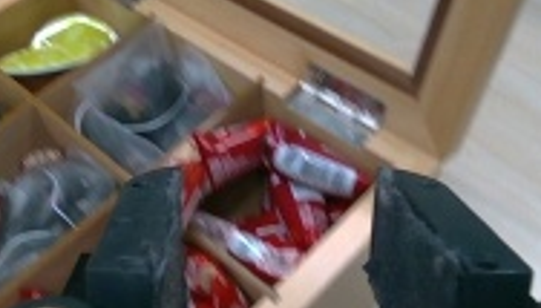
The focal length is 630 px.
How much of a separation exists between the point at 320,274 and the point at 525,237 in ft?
0.445

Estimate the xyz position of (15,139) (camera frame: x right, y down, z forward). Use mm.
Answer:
(-109, -6, 260)

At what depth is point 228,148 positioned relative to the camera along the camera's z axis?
242 mm

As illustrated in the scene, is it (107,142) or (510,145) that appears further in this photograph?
(510,145)

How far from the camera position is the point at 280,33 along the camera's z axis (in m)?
0.261

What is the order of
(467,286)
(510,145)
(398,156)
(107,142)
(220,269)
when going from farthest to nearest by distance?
(510,145) > (107,142) > (398,156) > (220,269) > (467,286)

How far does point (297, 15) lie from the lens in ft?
0.855

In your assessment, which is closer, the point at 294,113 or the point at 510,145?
the point at 294,113

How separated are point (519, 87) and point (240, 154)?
0.189 meters

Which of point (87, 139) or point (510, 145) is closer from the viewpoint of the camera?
point (87, 139)

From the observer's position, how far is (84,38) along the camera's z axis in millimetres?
319

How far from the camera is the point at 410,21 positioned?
1.294 ft

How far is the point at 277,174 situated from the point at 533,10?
0.228 metres

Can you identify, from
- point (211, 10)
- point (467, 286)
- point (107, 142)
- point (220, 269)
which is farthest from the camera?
point (211, 10)

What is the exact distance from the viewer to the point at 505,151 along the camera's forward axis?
1.075 ft

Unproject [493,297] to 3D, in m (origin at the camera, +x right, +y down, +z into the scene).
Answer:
(0.025, 0.016, 0.071)

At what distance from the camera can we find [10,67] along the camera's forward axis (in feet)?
0.910

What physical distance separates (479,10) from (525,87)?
0.170 meters

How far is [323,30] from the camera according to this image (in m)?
0.254

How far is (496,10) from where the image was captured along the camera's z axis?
199mm

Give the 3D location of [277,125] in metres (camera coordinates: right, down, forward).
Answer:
(0.002, -0.011, 0.249)

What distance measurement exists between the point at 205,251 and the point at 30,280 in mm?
62

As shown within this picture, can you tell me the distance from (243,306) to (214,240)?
0.126ft
